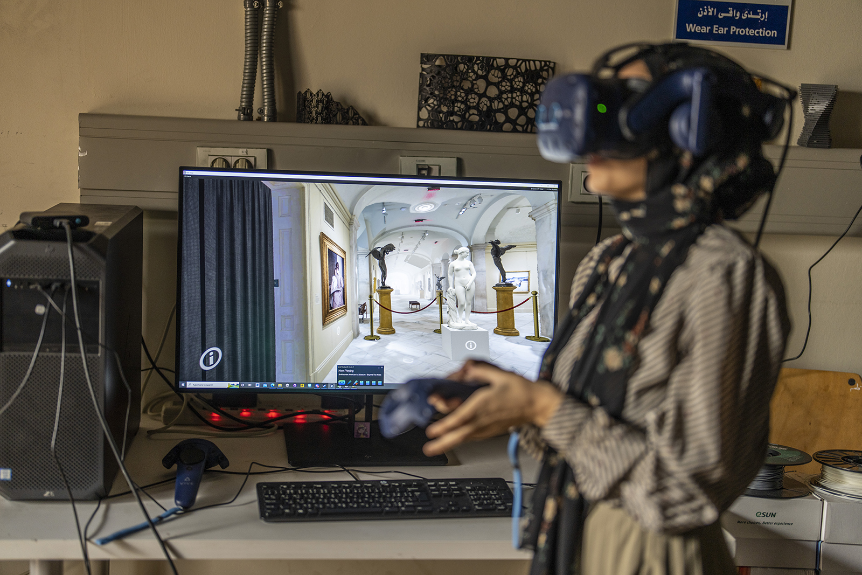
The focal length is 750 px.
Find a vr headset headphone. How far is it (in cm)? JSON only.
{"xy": [658, 105], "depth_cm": 76.0}
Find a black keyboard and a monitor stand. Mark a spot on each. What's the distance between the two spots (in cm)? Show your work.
Black keyboard: at (383, 498), depth: about 108.5 cm
Monitor stand: at (354, 448), depth: about 128.0 cm
Gap in the image plane: about 7.0 cm
Depth gap = 128.0 - 108.5 = 19.5 cm
Straight-line distance = sqrt(gap in the image plane^2 + depth gap^2) = sqrt(7.0^2 + 19.5^2) = 20.7 cm
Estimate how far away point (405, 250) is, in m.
1.323
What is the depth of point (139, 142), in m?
1.414
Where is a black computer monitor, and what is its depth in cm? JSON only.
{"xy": [328, 271], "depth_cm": 128.0}
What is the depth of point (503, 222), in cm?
133.7
